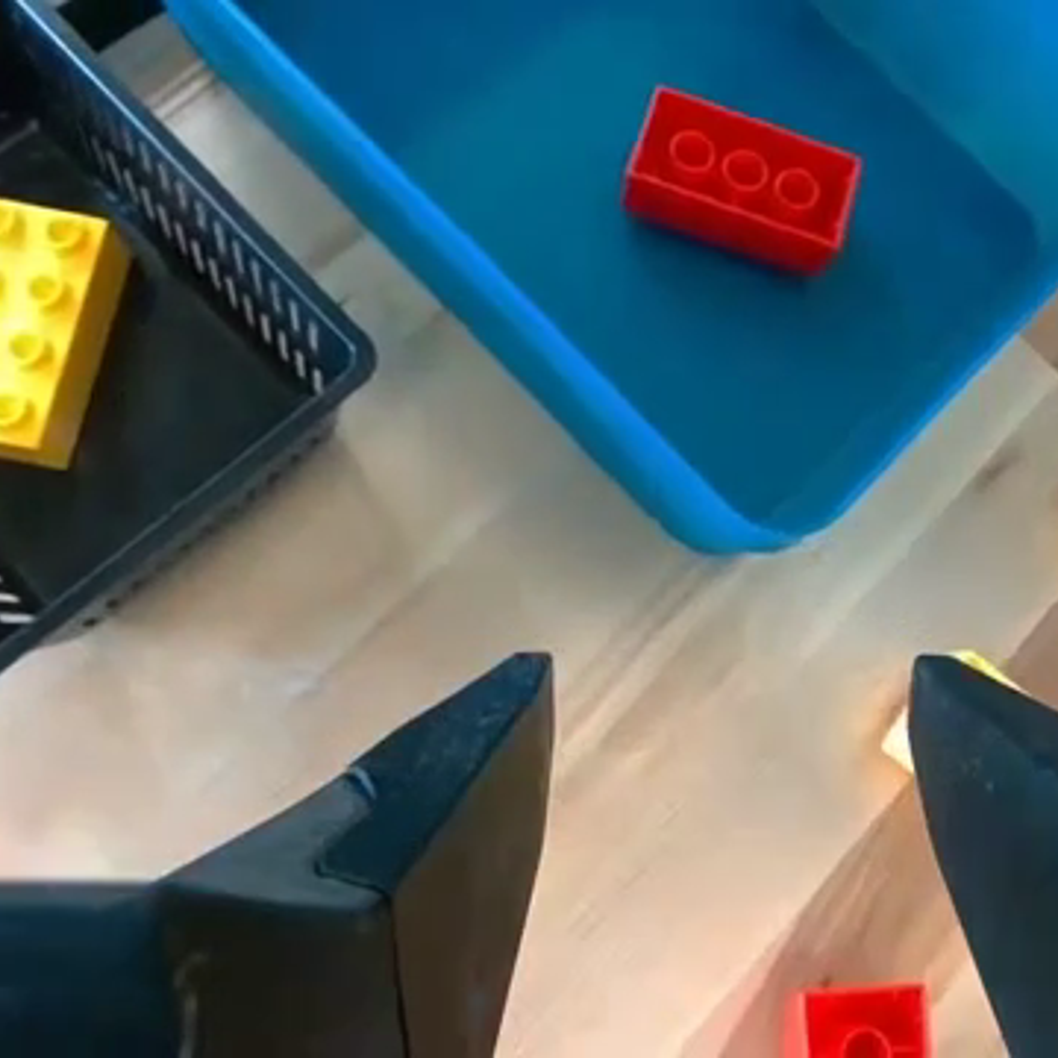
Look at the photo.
After rotating the image 360 degrees, does the yellow block at (39, 277) appear to the left of the red block at (736, 180)? Format: JSON
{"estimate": "yes"}

If something is placed just right of the yellow block at (39, 277) in the picture, is it on the side of the yellow block at (39, 277) that faces the red block at (736, 180)? Format: JSON
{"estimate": "yes"}

